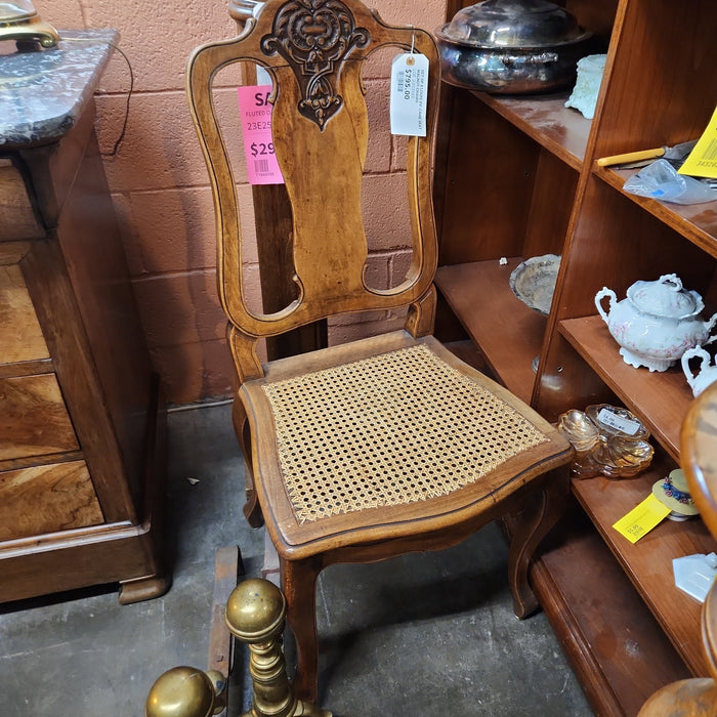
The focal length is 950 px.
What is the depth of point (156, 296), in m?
2.039
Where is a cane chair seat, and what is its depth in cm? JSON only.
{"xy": [385, 443], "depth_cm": 151.8}
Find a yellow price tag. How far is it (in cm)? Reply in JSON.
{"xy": [642, 518], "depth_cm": 154.9}
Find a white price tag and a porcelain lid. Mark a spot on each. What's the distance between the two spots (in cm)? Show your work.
White price tag: at (409, 94), depth ≈ 155.5 cm
Porcelain lid: at (665, 298), depth ≈ 146.8 cm
Difference in the image plane ≈ 51.8 cm
Depth difference = 155.5 - 146.8 = 8.7 cm
Straight-line distance = sqrt(difference in the image plane^2 + depth difference^2) = sqrt(51.8^2 + 8.7^2) = 52.5 cm
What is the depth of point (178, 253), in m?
1.984
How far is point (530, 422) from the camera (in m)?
1.555
